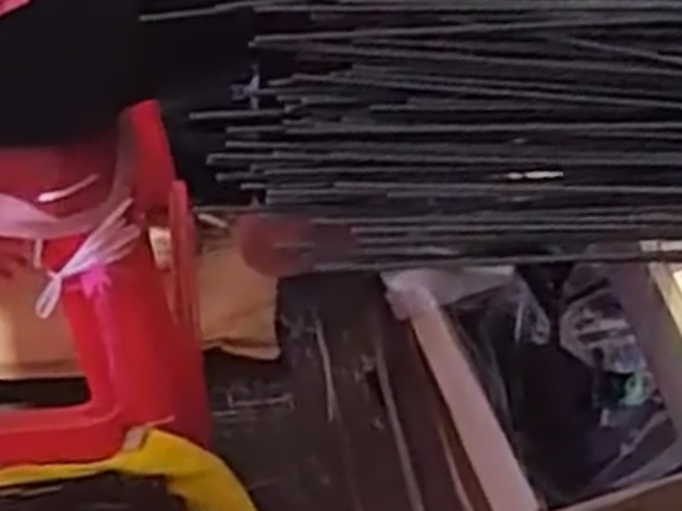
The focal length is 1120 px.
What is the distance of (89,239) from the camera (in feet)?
2.86

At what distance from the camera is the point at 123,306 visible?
1.15 m

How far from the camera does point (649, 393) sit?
996 mm

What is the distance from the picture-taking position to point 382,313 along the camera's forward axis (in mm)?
1189

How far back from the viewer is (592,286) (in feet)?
3.47

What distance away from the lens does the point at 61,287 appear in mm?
924
